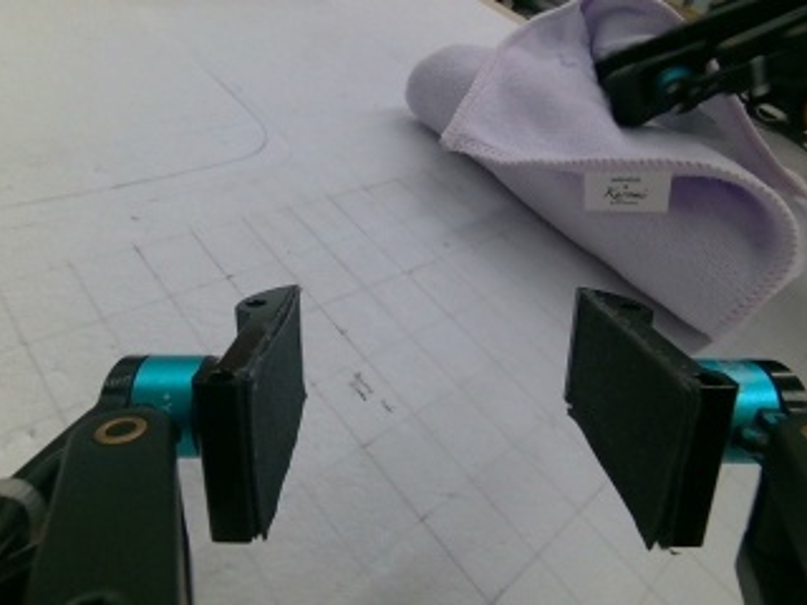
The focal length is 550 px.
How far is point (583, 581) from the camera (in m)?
0.138
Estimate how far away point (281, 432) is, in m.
0.084
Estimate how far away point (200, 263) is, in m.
0.178
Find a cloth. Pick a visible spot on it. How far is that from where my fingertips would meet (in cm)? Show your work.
Where the fingertips would meet: at (430, 338), depth ≈ 11.4 cm
Cloth: at (659, 190), depth ≈ 20.8 cm
Ahead = object depth - fingertip depth = 20.8 - 11.4 = 9.4 cm
Right of the fingertips ≈ 9.6 cm
Down from the fingertips ≈ -5.0 cm
Distance = sqrt(ahead^2 + right^2 + down^2) = sqrt(9.4^2 + 9.6^2 + (-5.0)^2) = 14.3 cm
